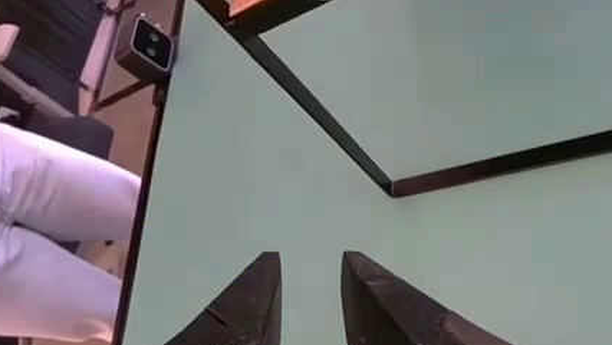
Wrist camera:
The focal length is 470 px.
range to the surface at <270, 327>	0.071 m.
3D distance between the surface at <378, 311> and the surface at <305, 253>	0.210 m.
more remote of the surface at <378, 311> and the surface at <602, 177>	The surface at <602, 177>.
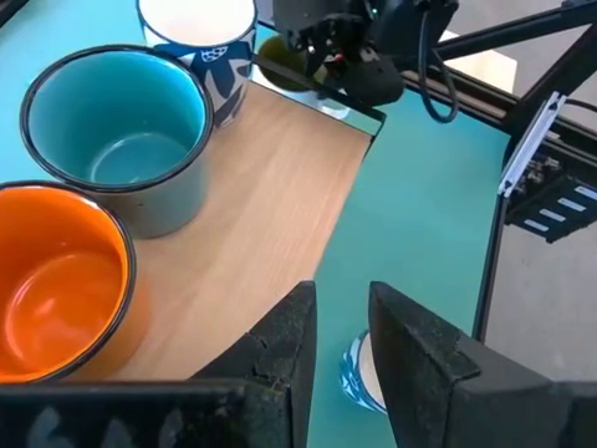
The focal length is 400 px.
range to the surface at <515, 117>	0.593 m.
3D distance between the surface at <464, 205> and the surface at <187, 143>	0.393 m.
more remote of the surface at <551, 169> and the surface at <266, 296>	The surface at <551, 169>.
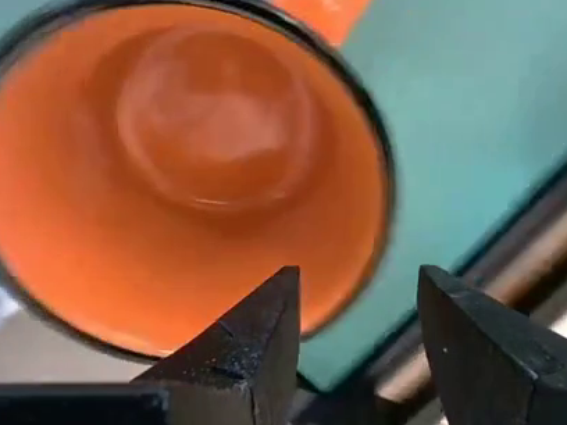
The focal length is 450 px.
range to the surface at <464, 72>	0.187 m.
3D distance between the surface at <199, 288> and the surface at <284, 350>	0.088 m.
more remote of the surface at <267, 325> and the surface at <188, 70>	The surface at <188, 70>.
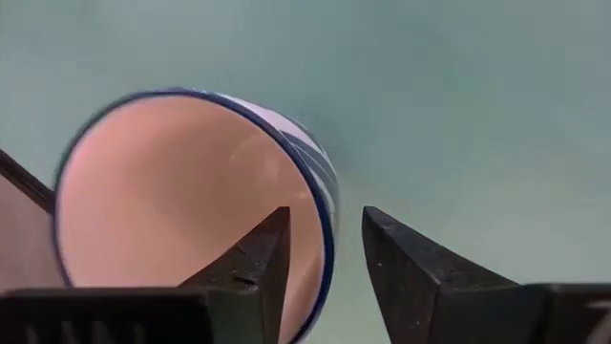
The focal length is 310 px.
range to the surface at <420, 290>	0.068 m.
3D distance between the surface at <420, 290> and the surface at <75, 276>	0.097 m.
